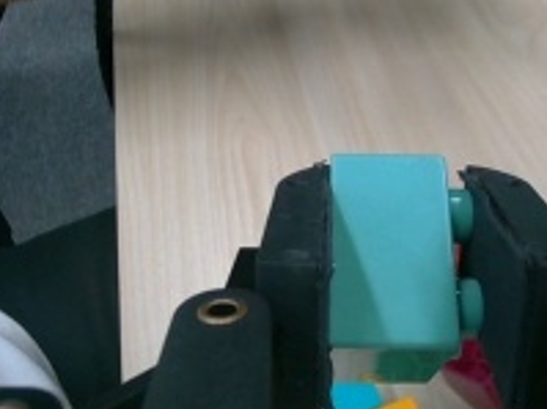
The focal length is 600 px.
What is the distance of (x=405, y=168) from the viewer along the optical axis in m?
0.102

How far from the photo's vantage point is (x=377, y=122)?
1.008 ft

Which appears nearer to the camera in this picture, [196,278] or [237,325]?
[237,325]

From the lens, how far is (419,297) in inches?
3.54

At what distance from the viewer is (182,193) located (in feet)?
1.006

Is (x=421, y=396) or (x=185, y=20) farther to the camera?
(x=185, y=20)

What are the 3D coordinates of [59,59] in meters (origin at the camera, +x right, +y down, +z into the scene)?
(-0.470, -0.325, 1.372)

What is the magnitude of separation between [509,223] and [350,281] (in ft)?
0.084

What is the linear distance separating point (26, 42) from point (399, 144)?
4.402ft

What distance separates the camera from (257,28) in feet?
1.203

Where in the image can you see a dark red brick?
[479,382]

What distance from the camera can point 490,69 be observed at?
0.312 m

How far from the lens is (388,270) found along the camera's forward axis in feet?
0.303

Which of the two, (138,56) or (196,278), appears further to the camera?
(138,56)

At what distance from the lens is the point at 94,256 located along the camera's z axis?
38.0 cm

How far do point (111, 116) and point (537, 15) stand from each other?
3.370 feet

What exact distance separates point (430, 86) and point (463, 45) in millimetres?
37

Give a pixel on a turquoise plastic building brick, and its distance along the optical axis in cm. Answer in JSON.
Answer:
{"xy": [388, 251], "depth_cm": 9.4}

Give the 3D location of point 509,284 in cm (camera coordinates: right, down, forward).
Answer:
(3.2, 1.1, 7.8)
